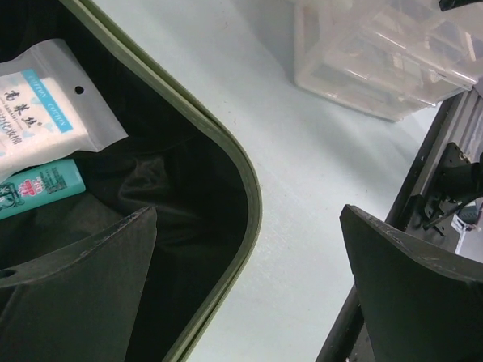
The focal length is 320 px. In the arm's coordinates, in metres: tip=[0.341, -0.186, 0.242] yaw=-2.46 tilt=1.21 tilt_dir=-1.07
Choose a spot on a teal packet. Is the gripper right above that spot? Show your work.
Teal packet: at (36, 187)
Spot straight below the gripper: (167, 239)
Gap right in the image ≈ -0.122 m
Gap up in the image ≈ 0.041 m
Image right, in the arm's axes = (cos(yaw), sin(yaw)) = (cos(-2.46), sin(-2.46)) = (-0.777, -0.630)
Image up, in the arm's axes = (-sin(yaw), cos(yaw)) = (0.630, -0.777)
Move = gap right · image right + gap up · image up = -0.122 · (-0.777, -0.630) + 0.041 · (0.630, -0.777) = (0.121, 0.045) m
Target = tip + move = (0.341, -0.186) + (0.121, 0.045) = (0.462, -0.141) m
Length of the move = √(0.121² + 0.045²) = 0.129 m
Lined up (within 0.02 m)? 0.129 ≥ 0.02, so no
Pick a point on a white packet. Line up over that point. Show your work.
White packet: at (40, 104)
Spot straight below the gripper: (167, 239)
Gap right in the image ≈ -0.124 m
Gap up in the image ≈ 0.106 m
Image right, in the arm's axes = (cos(yaw), sin(yaw)) = (cos(-2.46), sin(-2.46)) = (-0.777, -0.630)
Image up, in the arm's axes = (-sin(yaw), cos(yaw)) = (0.630, -0.777)
Move = gap right · image right + gap up · image up = -0.124 · (-0.777, -0.630) + 0.106 · (0.630, -0.777) = (0.163, -0.004) m
Target = tip + move = (0.341, -0.186) + (0.163, -0.004) = (0.504, -0.190) m
Length of the move = √(0.163² + (-0.004)²) = 0.163 m
Lined up before moving (within 0.02 m)? 0.163 ≥ 0.02, so no
